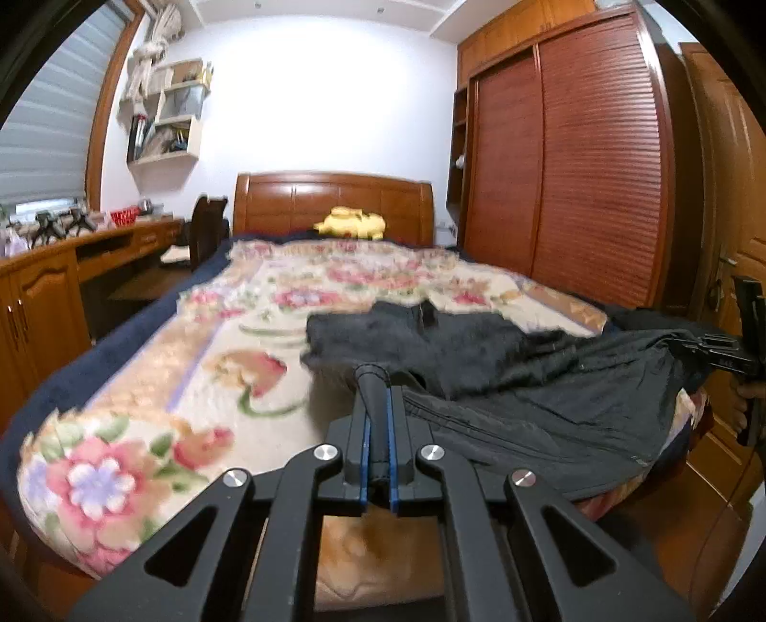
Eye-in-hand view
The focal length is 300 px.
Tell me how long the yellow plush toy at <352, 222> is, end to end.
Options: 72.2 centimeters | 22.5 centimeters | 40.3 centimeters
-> 40.3 centimeters
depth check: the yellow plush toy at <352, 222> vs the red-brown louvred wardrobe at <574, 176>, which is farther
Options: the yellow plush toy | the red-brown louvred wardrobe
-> the yellow plush toy
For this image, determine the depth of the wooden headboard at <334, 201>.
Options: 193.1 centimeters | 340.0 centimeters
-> 193.1 centimeters
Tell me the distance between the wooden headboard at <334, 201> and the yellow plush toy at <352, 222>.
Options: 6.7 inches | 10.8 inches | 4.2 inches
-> 10.8 inches
